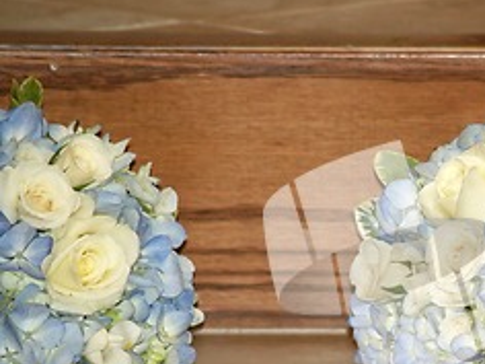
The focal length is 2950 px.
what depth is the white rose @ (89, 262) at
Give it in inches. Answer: The camera is 67.6 in from the white rose @ (89, 262).
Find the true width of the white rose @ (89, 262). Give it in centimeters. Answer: Around 6.1 cm across.
